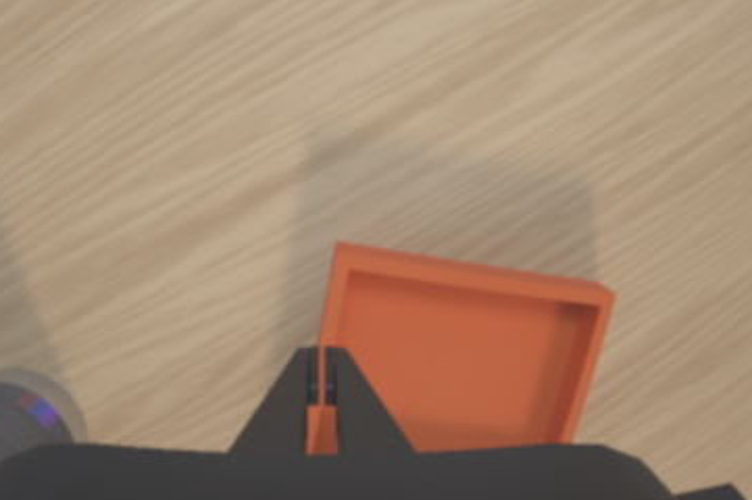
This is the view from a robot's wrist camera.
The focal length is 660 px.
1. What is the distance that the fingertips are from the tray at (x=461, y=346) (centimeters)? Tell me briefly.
The tray at (x=461, y=346) sits 9.5 cm from the gripper's fingertips.
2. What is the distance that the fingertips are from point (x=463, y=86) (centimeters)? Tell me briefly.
Point (x=463, y=86) sits 11.2 cm from the gripper's fingertips.
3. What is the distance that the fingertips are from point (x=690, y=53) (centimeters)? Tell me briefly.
Point (x=690, y=53) sits 17.9 cm from the gripper's fingertips.
